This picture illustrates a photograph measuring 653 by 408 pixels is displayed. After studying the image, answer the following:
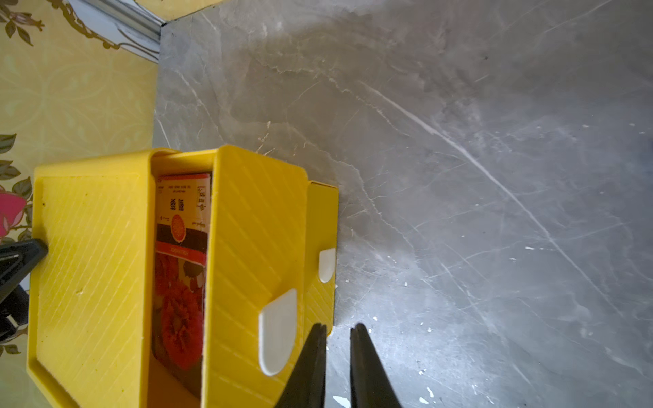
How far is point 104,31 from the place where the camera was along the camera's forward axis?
0.505 meters

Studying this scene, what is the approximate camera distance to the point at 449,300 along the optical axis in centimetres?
25.7

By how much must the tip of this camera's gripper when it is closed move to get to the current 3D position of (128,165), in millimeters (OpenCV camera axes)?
(-123, -73, 43)

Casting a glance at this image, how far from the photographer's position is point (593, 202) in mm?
205

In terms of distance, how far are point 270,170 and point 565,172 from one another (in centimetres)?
26.7

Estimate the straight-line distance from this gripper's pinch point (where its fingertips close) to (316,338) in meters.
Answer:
0.014

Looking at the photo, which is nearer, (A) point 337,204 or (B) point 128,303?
(B) point 128,303

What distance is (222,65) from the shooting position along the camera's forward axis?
44.1cm

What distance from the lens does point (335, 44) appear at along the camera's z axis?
1.083ft

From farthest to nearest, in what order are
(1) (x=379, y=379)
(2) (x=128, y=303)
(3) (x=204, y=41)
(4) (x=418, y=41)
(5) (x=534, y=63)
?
(3) (x=204, y=41), (4) (x=418, y=41), (5) (x=534, y=63), (2) (x=128, y=303), (1) (x=379, y=379)

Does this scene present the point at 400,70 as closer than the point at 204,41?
Yes

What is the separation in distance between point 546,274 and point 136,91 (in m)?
0.835

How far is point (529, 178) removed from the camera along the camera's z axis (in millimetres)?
226

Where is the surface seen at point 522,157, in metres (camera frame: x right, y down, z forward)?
(0.191, -0.044, 0.230)

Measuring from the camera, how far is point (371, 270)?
0.982 ft

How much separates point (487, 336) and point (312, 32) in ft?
1.424

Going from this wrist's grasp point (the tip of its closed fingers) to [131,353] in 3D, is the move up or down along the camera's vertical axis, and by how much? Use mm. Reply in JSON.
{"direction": "down", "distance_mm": 31}

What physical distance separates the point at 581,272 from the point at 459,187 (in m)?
0.123

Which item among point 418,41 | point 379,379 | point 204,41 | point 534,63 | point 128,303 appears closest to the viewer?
point 379,379

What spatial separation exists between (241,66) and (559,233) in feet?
1.648

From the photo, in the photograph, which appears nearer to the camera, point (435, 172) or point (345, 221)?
point (435, 172)

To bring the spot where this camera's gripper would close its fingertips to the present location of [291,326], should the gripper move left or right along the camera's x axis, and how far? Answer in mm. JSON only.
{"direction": "left", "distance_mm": 26}

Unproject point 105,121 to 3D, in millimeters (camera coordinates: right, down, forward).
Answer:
(-518, -177, 524)

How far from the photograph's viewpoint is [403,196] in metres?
0.282

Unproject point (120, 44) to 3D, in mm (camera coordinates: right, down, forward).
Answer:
(-490, -346, 531)

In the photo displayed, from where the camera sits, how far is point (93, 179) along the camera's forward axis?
0.538ft

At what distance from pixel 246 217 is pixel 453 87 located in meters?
0.264
